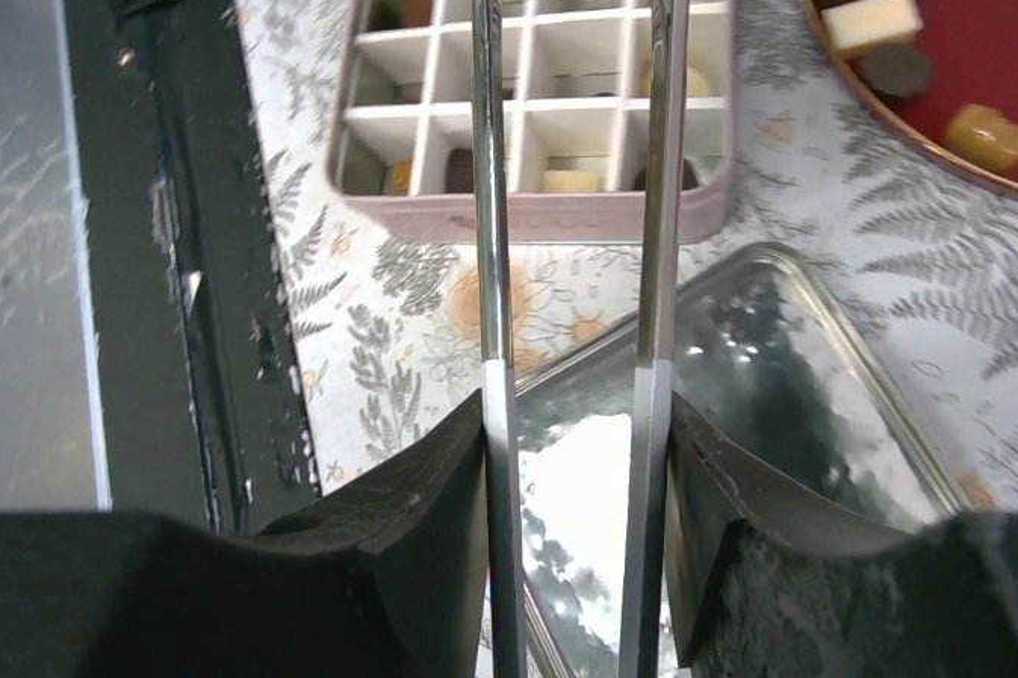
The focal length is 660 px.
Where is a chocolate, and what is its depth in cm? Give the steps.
Location: (893, 67)
Opposite edges: (874, 49), (920, 95)
Span in pixels = sqrt((920 - 874)^2 + (95 - 49)^2) = 65 px
Physical span ≈ 2.9 cm
Depth = focal length * physical span / span in pixels = 660 * 2.9 / 65 = 29.4 cm
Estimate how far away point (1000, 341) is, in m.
0.272
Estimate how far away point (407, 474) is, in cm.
9.5
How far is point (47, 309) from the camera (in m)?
0.380
